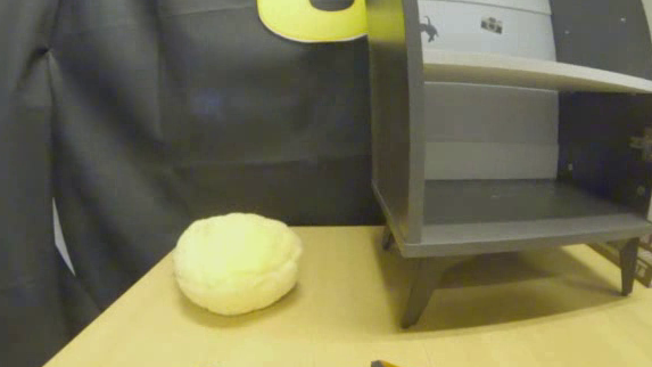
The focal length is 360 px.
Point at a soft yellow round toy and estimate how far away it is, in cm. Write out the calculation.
Pixel: (236, 254)
Opposite edges: (174, 263), (297, 263)
Size in the image = 297 - 174 = 123 px
True size ≈ 18.0 cm
Distance = focal length * true size / size in the image = 360 * 18.0 / 123 = 52.7 cm
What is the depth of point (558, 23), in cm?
52.0
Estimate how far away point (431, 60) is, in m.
0.35
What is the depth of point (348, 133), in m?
0.80
